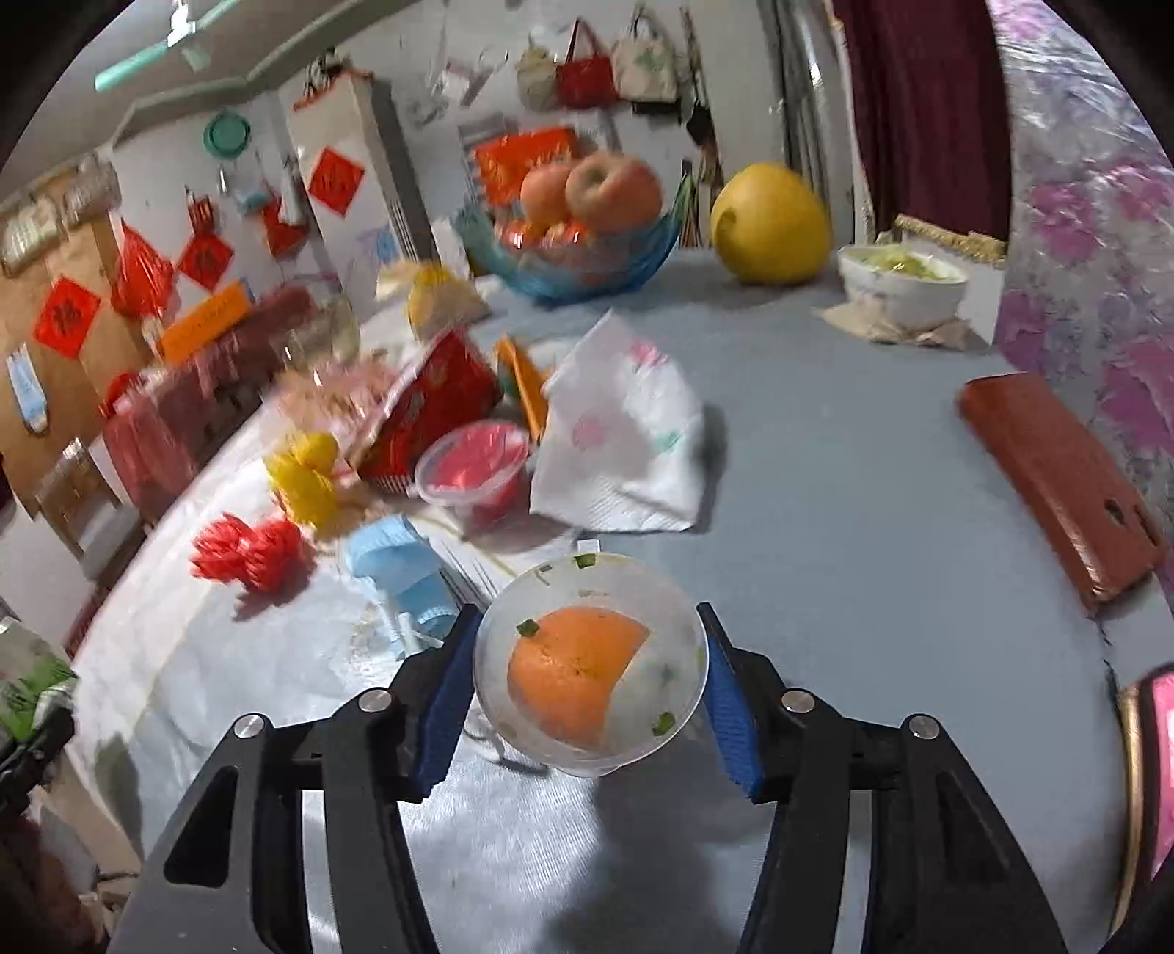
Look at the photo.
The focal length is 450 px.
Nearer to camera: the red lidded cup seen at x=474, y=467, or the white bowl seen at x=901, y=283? The red lidded cup.
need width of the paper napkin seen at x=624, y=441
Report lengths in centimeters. 7.5 cm.
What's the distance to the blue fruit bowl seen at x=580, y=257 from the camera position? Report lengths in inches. 16.0 in.
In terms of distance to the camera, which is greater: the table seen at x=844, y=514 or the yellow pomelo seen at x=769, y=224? The yellow pomelo.
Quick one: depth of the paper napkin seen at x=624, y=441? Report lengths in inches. 8.1 in.
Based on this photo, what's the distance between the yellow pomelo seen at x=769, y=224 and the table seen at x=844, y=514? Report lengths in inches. 12.8 in.
